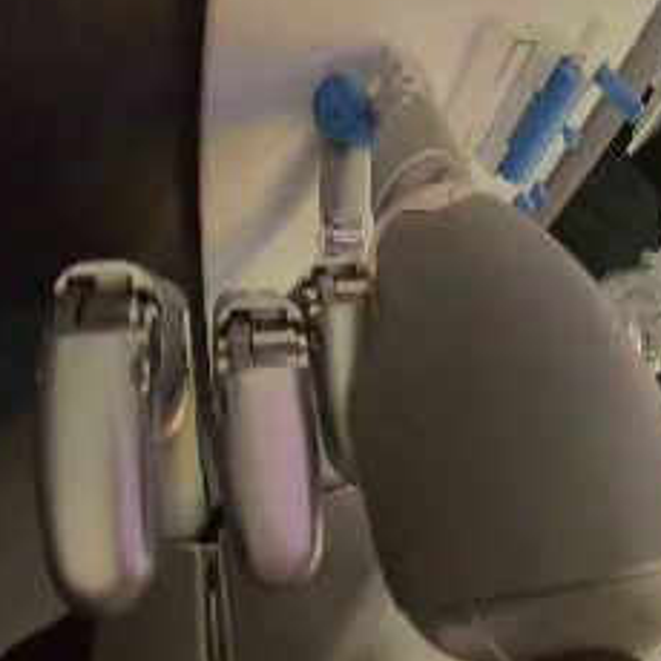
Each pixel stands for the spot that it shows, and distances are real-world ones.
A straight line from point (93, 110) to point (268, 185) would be 57 mm long.
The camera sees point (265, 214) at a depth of 128 mm.
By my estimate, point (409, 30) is 103 mm from the camera.
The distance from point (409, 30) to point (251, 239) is 77 mm.
